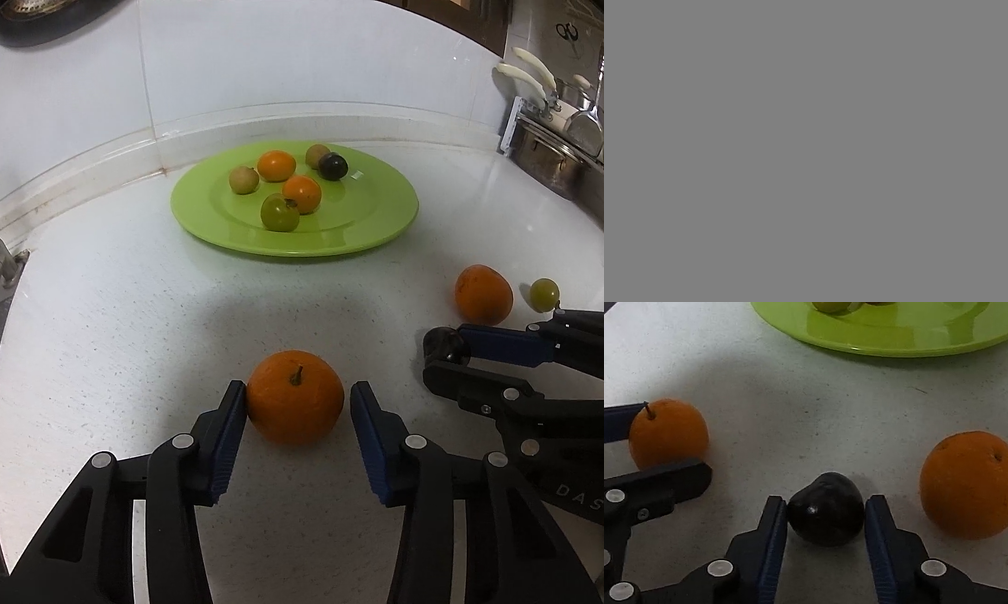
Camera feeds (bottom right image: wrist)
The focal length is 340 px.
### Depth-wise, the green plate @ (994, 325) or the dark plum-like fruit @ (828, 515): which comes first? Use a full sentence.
In the depth comparison of the green plate @ (994, 325) and the dark plum-like fruit @ (828, 515), the closer one is the dark plum-like fruit.

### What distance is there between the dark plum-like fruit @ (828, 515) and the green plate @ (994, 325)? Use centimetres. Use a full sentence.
Going straight from the dark plum-like fruit @ (828, 515) to the green plate @ (994, 325) covers 14.6 centimetres.

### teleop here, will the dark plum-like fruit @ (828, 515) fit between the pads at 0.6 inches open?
no

